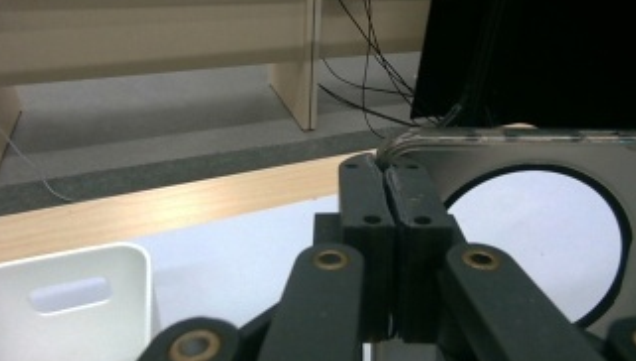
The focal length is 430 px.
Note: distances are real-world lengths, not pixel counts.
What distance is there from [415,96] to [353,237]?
1601 mm

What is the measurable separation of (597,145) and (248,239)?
0.315m

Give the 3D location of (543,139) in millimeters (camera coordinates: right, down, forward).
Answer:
(66, -12, 121)

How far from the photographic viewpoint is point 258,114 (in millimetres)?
2049

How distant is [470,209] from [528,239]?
6.2cm

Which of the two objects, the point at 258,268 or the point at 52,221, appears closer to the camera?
the point at 258,268

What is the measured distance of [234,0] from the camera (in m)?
1.507

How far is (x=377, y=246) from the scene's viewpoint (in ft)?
0.262

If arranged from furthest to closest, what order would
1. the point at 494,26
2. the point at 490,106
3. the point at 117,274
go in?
1. the point at 490,106
2. the point at 494,26
3. the point at 117,274

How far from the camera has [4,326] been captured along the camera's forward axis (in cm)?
24.3

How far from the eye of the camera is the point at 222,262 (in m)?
0.372

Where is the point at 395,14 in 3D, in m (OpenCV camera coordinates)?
(0.315, -0.670, 1.697)

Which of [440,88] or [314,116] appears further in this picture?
[314,116]

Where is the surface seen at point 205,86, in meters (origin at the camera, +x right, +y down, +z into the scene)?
(-0.589, -0.496, 2.275)

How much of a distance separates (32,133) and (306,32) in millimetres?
1208

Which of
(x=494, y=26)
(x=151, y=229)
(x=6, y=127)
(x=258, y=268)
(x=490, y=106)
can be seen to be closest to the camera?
(x=258, y=268)

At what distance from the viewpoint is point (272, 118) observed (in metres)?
2.017

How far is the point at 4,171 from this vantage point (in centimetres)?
160.8

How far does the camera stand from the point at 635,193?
0.436ft

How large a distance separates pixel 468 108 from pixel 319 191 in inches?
45.75

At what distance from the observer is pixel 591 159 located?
129 mm

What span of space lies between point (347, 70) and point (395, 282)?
2430 millimetres

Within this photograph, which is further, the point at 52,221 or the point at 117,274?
the point at 52,221
